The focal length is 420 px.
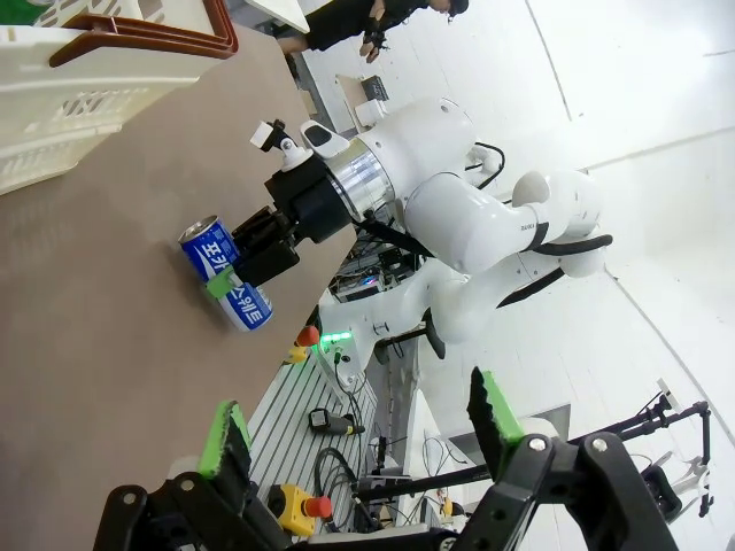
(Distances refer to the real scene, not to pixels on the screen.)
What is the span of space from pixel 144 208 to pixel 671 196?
5.286 meters

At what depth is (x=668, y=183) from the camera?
12.659 ft

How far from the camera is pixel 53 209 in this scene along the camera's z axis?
28.6 cm

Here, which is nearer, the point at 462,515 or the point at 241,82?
the point at 241,82

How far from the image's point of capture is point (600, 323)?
3820mm

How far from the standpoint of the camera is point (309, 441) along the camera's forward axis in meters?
0.848

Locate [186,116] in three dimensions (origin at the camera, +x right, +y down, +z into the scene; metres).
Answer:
(-0.251, -0.231, 0.511)

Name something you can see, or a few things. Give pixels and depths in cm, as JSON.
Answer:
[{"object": "held can", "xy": [245, 305], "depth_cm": 44.5}]

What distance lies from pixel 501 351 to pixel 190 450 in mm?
4166

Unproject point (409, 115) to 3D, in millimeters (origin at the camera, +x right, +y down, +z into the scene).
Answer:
(49, -193, 453)

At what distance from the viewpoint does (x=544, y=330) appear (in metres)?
4.149

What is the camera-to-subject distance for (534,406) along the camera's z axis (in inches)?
134.39

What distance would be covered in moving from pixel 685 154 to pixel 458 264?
16.509ft

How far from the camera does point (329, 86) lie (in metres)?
4.131

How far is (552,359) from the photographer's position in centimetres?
376.1

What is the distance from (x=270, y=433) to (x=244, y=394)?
289 millimetres

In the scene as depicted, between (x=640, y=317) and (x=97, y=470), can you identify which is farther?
(x=640, y=317)

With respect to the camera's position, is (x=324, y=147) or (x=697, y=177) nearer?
(x=324, y=147)
